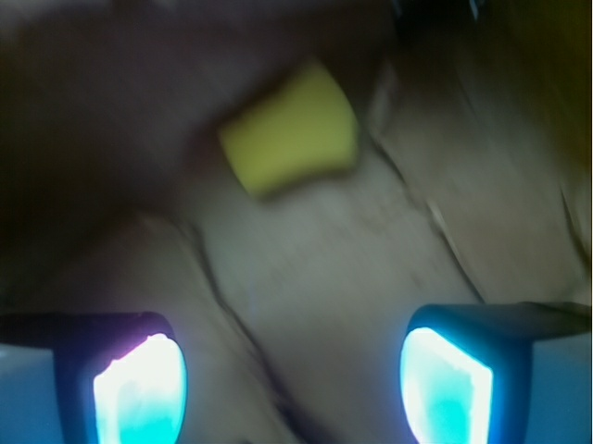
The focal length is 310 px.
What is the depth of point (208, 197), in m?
0.154
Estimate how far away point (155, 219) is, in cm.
14.8
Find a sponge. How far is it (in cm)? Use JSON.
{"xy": [292, 129], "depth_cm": 12.5}
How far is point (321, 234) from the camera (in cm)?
15.1
